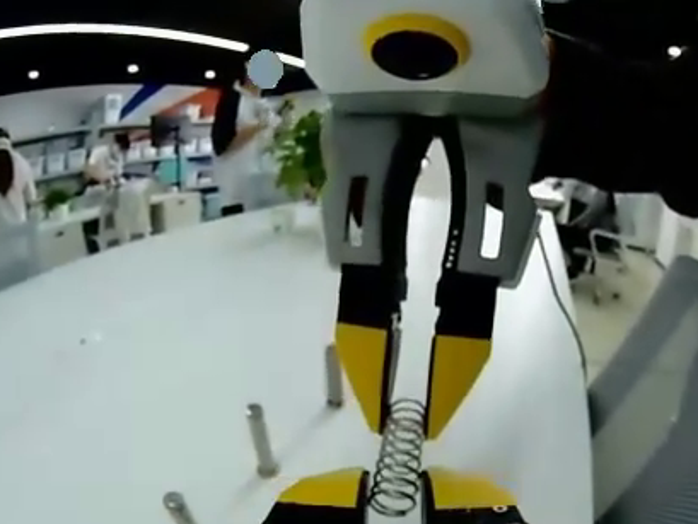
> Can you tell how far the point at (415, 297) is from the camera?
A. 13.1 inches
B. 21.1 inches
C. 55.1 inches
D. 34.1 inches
B
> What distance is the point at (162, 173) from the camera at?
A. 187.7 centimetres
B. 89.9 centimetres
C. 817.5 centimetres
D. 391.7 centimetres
D
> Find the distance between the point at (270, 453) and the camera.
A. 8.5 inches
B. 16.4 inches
A
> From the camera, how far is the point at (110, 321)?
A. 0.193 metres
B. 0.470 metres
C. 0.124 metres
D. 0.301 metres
B
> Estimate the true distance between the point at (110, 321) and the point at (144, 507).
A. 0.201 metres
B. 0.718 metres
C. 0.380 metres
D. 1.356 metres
C
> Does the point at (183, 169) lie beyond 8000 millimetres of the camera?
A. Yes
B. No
B
